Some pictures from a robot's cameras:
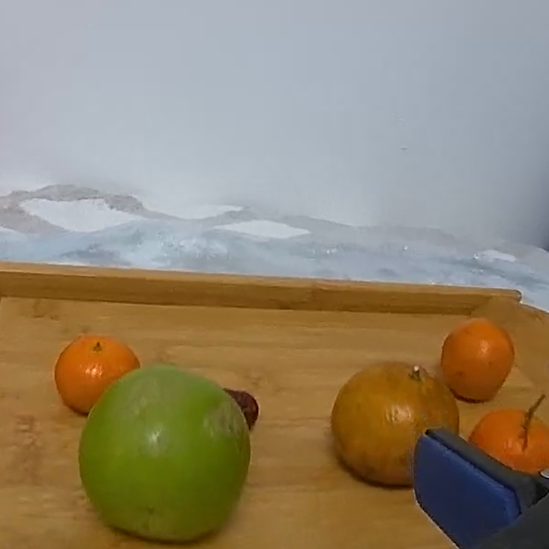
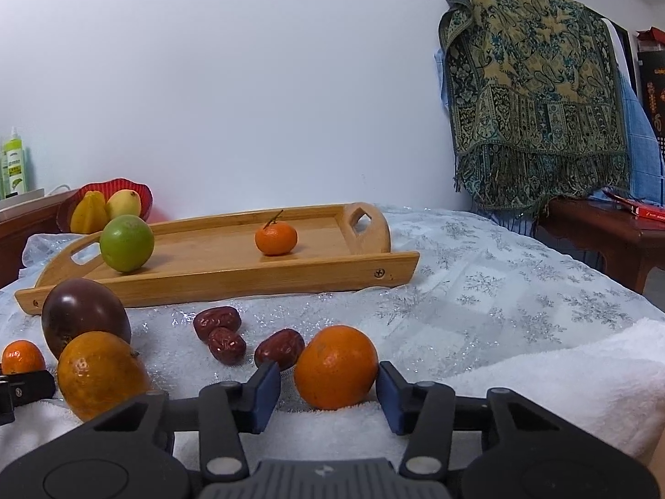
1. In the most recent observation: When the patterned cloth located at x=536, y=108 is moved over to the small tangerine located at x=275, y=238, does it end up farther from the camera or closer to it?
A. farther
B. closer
B. closer
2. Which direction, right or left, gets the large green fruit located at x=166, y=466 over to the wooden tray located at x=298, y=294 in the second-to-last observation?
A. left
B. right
B. right
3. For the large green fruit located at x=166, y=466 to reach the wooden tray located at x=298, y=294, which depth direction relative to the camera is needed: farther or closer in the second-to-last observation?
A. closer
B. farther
B. farther
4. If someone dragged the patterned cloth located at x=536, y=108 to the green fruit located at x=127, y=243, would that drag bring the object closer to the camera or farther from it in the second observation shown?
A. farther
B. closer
B. closer
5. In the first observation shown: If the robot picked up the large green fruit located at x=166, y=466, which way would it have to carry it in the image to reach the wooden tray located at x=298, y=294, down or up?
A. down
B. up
B. up
